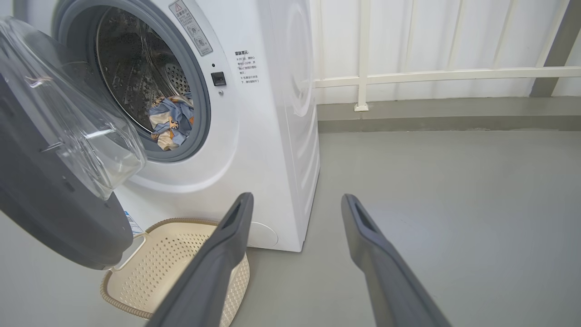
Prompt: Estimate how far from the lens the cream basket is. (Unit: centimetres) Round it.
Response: 57 cm or so.

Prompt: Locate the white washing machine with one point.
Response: (273, 136)

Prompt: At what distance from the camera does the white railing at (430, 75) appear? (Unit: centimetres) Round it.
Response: 98 cm.

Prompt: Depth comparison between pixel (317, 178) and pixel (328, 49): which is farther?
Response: Pixel (328, 49) is the more distant one.

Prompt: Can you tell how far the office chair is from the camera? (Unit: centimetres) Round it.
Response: I can't spot any office chair.

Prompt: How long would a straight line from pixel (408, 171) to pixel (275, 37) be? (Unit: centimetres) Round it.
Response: Roughly 66 cm.

